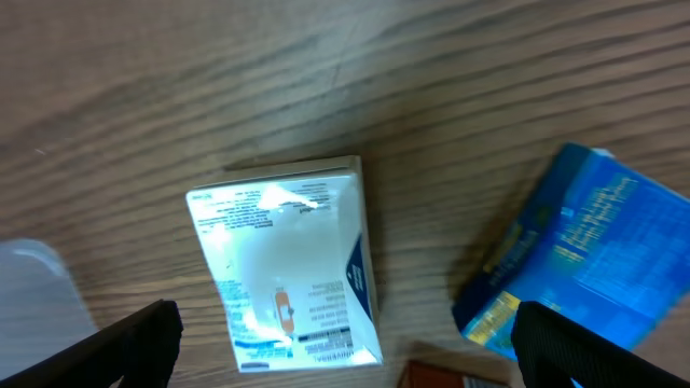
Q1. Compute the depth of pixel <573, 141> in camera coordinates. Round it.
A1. 0.18 meters, roughly.

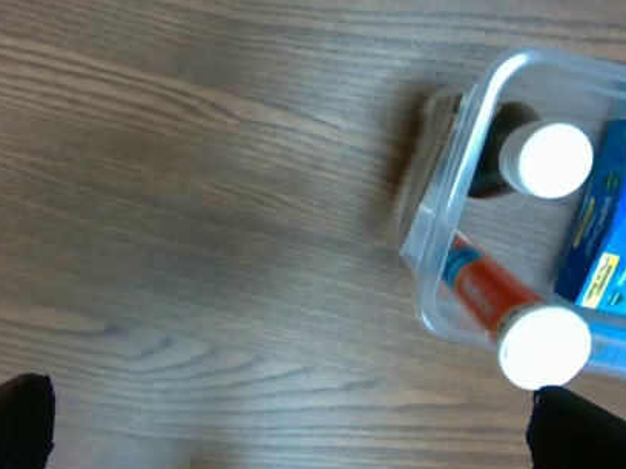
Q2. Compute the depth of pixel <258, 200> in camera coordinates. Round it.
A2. 0.31 meters, roughly.

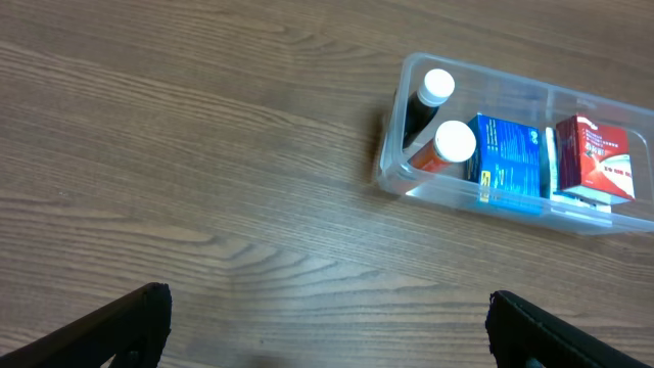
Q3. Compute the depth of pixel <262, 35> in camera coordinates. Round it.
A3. 0.43 meters, roughly.

